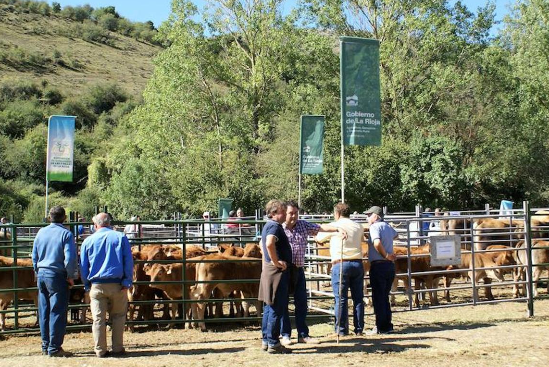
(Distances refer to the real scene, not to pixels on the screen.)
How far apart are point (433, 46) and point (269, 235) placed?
92.1 feet

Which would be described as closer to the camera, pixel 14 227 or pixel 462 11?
pixel 14 227

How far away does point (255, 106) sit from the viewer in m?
39.5

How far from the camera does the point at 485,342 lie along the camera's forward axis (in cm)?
882

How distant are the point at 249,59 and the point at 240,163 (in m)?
7.62

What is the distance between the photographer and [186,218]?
3383 cm

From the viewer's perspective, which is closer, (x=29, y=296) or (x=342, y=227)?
(x=342, y=227)

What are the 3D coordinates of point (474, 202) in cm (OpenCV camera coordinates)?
(1111, 108, 3579)

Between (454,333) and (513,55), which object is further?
(513,55)

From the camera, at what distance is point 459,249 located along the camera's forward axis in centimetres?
1117

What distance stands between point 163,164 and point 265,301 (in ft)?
103

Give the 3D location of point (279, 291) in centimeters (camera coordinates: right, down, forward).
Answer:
(6, 138, 825)

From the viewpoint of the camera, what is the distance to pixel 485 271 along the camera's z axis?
1301 centimetres

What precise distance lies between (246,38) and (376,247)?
103ft

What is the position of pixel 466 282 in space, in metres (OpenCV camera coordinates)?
(4.06, 2.10, 13.63)

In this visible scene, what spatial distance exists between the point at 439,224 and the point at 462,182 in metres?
12.1

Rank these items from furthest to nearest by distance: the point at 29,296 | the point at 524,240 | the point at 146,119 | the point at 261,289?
the point at 146,119 > the point at 524,240 > the point at 29,296 > the point at 261,289

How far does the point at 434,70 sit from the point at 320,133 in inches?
629

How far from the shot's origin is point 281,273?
8.27 meters

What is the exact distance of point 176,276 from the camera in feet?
35.7

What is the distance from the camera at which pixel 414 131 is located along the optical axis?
111 ft

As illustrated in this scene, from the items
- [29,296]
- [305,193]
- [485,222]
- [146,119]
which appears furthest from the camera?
[146,119]

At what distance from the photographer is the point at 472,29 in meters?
36.0
